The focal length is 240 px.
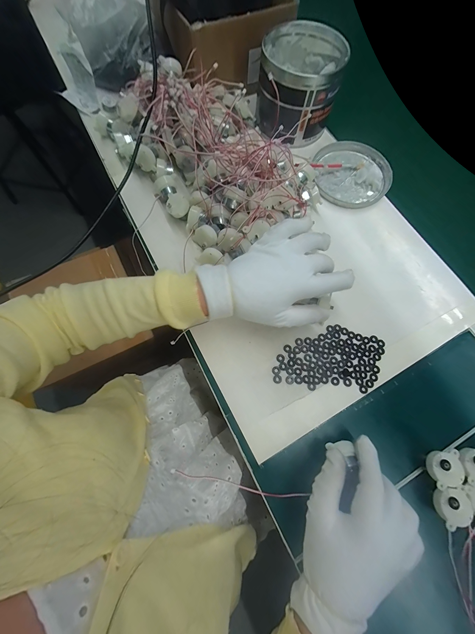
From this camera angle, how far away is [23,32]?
710 mm

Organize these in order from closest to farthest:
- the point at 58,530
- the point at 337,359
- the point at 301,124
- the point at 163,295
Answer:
the point at 58,530 < the point at 163,295 < the point at 337,359 < the point at 301,124

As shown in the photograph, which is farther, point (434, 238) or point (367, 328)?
point (434, 238)

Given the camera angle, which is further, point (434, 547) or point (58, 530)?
point (434, 547)

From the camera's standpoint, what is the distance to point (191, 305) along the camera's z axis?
253mm

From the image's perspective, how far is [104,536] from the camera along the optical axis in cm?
16.0

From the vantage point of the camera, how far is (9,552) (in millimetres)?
127

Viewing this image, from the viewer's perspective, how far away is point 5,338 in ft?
0.689

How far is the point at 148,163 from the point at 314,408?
16.90 inches

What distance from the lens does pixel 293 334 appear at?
1.070ft

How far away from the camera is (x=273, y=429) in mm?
290

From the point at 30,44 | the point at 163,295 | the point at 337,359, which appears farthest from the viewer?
the point at 30,44

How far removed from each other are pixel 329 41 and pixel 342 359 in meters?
0.461

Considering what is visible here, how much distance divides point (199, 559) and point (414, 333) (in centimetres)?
35.0

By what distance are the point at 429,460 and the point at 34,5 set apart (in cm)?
110.9

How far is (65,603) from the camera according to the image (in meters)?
0.132

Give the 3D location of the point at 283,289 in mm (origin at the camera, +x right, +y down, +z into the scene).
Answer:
(49, -30, 260)

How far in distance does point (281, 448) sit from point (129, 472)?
0.163m

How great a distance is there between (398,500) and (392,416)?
96 mm

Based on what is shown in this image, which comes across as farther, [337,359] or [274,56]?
[274,56]

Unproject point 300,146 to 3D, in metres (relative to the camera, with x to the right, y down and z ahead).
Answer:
(0.112, -0.300, 0.430)

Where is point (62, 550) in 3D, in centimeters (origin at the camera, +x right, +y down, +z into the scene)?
(-10.2, 13.6, 14.2)

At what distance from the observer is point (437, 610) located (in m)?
0.242
